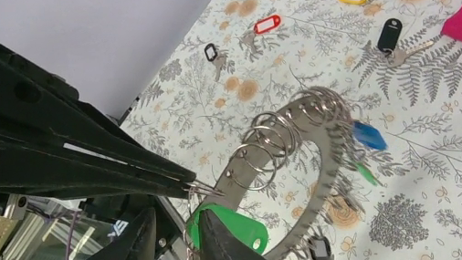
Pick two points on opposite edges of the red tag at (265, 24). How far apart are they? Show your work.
True size ≈ 4.8 cm
Edge pixels: (254, 30), (280, 17)
Size in the image = √((280 - 254)² + (30 - 17)²) = 29 px
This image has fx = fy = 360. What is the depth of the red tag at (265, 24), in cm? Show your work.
Distance from the camera = focal length · true size / size in the image = 360 · 4.8 / 29 = 59.6 cm
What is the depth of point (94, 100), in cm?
83.4
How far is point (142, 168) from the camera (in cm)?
15.5
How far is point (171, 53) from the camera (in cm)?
83.6
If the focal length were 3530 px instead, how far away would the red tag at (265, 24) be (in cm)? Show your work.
Distance from the camera = focal length · true size / size in the image = 3530 · 4.8 / 29 = 584.3 cm
